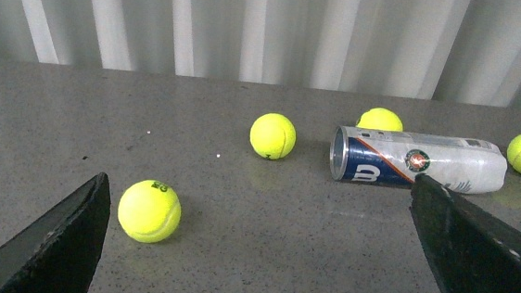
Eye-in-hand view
Is there more horizontal room between the yellow ball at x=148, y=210 and the left edge of the photo than between it and the right edge?
no
If every pixel's y were replaced by height minus y, which side would the yellow ball land on, left or right?
left
